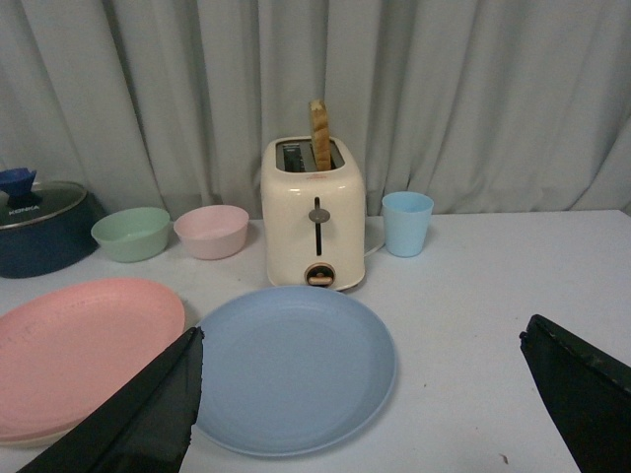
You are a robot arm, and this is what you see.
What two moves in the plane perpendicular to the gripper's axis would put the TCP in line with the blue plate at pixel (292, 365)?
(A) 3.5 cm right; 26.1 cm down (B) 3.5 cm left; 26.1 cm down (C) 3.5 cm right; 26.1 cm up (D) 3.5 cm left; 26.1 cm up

(B) 3.5 cm left; 26.1 cm down

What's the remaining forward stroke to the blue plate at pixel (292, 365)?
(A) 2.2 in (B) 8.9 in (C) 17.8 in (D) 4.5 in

(B) 8.9 in

